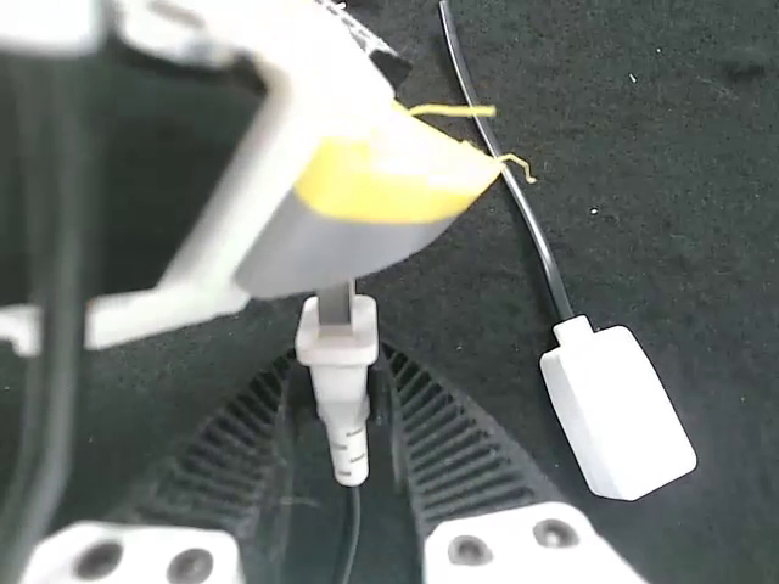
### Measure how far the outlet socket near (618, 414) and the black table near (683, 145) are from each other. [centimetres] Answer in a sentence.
The outlet socket near (618, 414) and the black table near (683, 145) are 12 cm apart.

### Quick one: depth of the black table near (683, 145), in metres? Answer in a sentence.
The distance from the camera to the black table near (683, 145) is 0.22 m.

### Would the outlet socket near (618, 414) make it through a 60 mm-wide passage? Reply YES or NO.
YES

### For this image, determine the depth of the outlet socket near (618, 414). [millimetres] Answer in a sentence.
From the lens, the outlet socket near (618, 414) is about 168 mm away.

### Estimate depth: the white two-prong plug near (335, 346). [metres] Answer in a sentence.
The distance from the camera to the white two-prong plug near (335, 346) is 0.11 m.

